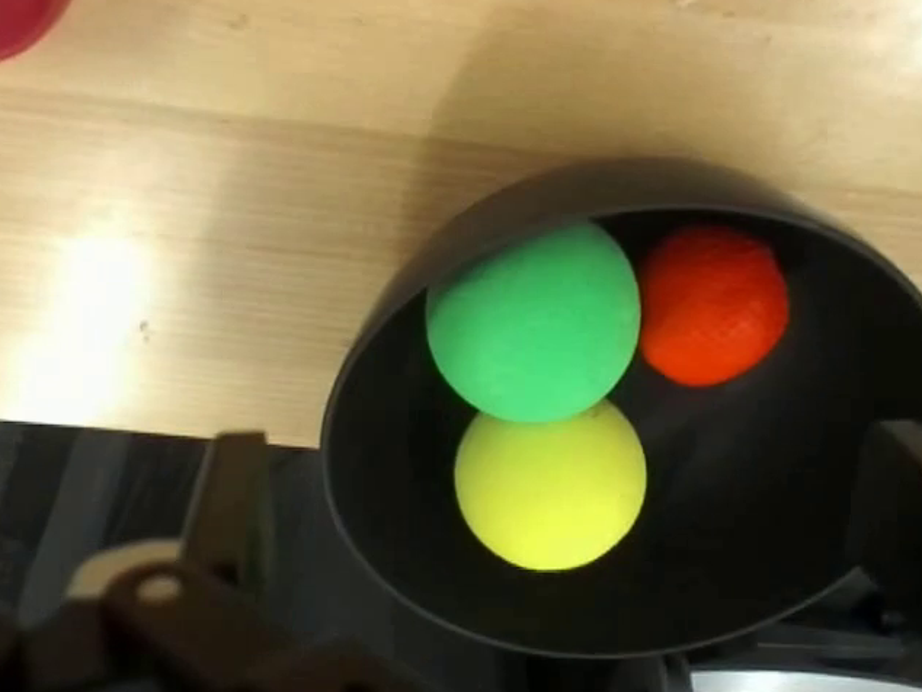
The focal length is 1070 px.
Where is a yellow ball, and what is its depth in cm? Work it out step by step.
Location: (550, 489)
Endpoints: (456, 499), (646, 480)
Size in the image = √((646 - 456)² + (499 - 480)²) = 191 px
Physical size ≈ 5.7 cm
Distance from the camera = focal length · physical size / size in the image = 1070 · 5.7 / 191 = 31.9 cm
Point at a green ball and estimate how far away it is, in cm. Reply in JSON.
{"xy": [537, 322], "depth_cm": 26.4}
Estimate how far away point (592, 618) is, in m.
0.344
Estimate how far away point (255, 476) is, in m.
0.139
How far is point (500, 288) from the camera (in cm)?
26.3
